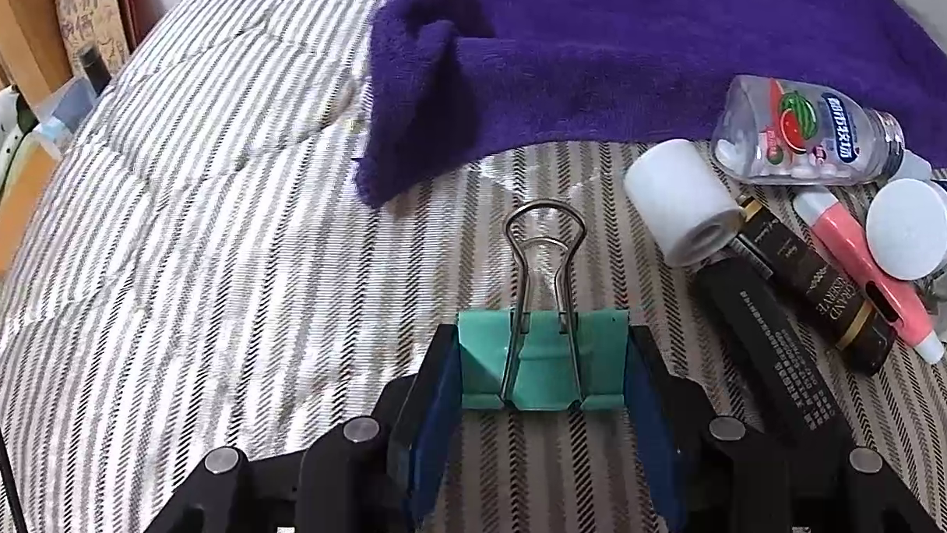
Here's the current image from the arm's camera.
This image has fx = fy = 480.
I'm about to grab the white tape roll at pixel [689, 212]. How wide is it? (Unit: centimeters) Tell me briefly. The estimated width of the white tape roll at pixel [689, 212] is 2.7 centimeters.
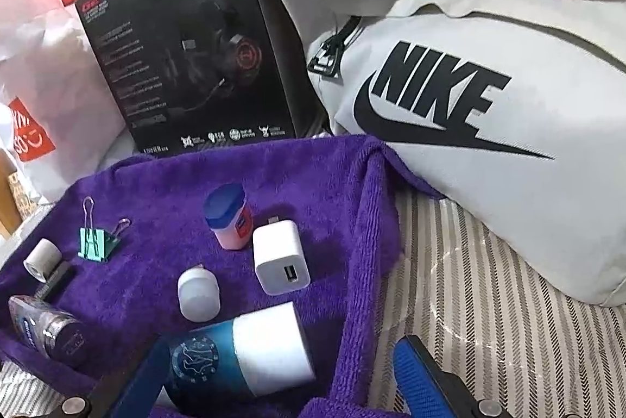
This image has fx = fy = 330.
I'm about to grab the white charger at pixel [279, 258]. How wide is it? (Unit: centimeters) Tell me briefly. The estimated width of the white charger at pixel [279, 258] is 2.5 centimeters.
